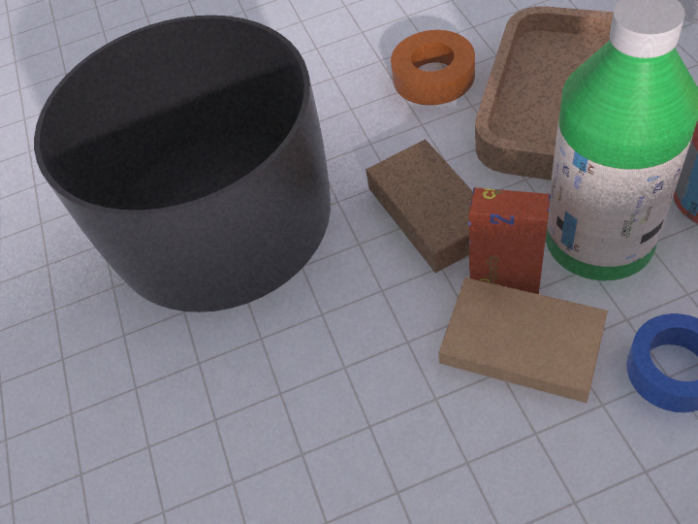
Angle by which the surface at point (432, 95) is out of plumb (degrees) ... 0
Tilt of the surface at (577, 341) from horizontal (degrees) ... 0
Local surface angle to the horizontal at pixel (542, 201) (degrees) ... 0
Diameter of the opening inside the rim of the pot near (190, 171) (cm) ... 15.7
